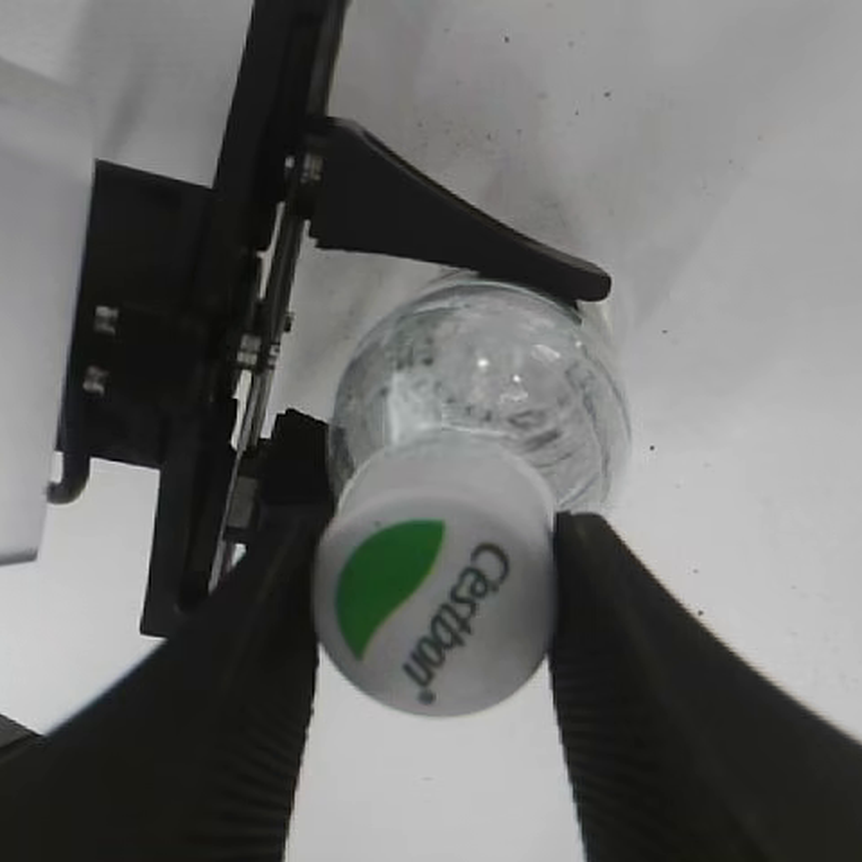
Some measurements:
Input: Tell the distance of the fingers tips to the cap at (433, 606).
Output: about 1.7 cm
